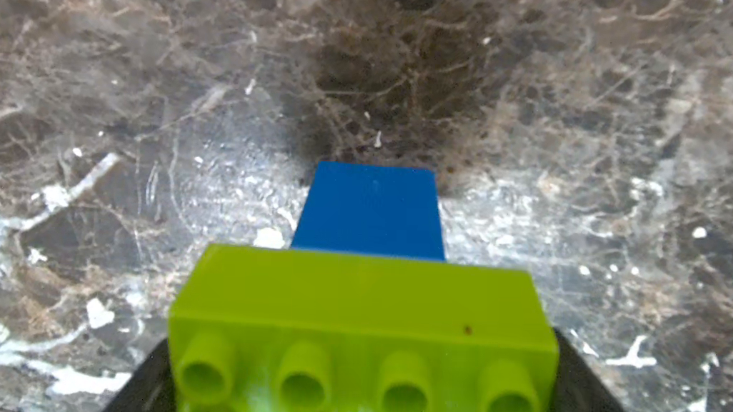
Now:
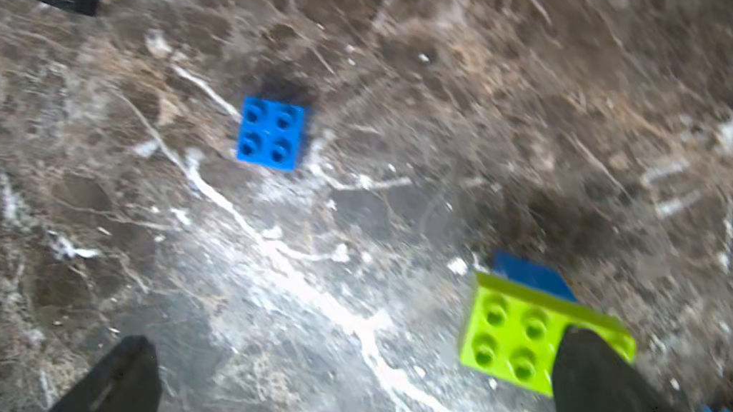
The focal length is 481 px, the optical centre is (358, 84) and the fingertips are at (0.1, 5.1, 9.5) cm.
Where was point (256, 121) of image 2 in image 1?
out of view
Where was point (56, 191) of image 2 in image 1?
out of view
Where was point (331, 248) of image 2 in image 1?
[81, 314]
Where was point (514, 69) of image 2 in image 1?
out of view
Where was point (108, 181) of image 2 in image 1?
out of view
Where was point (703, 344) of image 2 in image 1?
[725, 147]
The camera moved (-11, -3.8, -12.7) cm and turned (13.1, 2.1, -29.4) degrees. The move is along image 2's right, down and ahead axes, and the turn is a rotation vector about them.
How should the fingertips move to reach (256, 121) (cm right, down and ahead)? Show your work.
Match in image 1: out of view, so can't triangulate
Estimated depth: about 24.6 cm
Right of the camera: about -5.3 cm
Down from the camera: about 1.7 cm
Offset = (right, down, depth) - fingertips = (-5.3, 1.7, 24.6) - (0.1, 5.1, 9.5) = (-5.4, -3.4, 15.1) cm
Between the fingers? no
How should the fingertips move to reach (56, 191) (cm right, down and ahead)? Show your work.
Match in image 1: out of view, so can't triangulate
Estimated depth: about 28.4 cm
Right of the camera: about -17.9 cm
Down from the camera: about 5.9 cm
Offset = (right, down, depth) - fingertips = (-17.9, 5.9, 28.4) - (0.1, 5.1, 9.5) = (-18.0, 0.8, 18.9) cm
Between the fingers? no
